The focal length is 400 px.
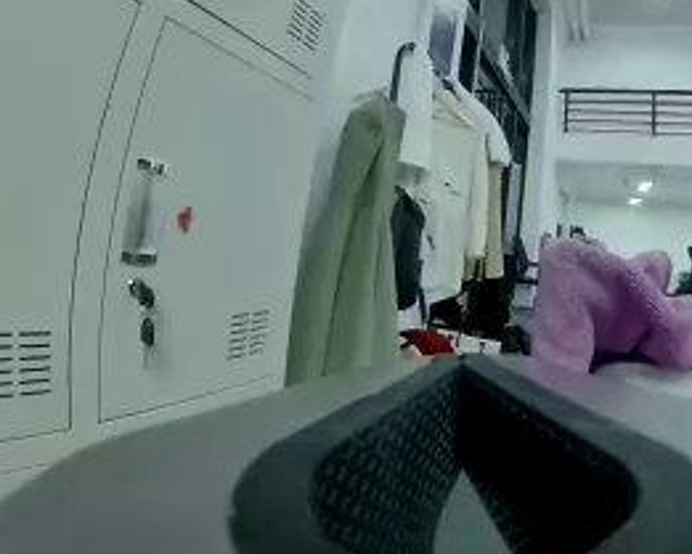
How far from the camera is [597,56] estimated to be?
16.029 ft

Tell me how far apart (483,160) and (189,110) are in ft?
3.758

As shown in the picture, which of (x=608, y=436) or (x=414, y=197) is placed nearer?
(x=608, y=436)

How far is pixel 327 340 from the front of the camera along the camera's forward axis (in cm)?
113.6

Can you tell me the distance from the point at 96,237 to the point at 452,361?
15.57 inches

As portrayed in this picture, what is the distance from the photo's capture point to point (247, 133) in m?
0.511

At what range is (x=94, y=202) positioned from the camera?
377 millimetres

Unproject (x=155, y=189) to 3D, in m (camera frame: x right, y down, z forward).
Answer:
(-0.208, -0.085, 0.429)

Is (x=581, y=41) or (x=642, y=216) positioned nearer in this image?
(x=581, y=41)

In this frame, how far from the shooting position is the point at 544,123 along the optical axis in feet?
15.635

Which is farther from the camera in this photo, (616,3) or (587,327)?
(616,3)

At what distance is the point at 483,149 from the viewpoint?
1334mm

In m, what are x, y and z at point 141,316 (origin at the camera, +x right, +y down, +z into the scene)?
(-0.222, 0.049, 0.450)

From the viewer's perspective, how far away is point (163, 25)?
372 millimetres

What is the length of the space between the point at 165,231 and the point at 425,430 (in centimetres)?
42.5

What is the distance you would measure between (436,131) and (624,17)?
20.000ft

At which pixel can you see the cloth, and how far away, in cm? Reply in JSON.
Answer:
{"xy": [621, 316], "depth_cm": 13.4}

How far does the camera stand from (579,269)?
0.135m
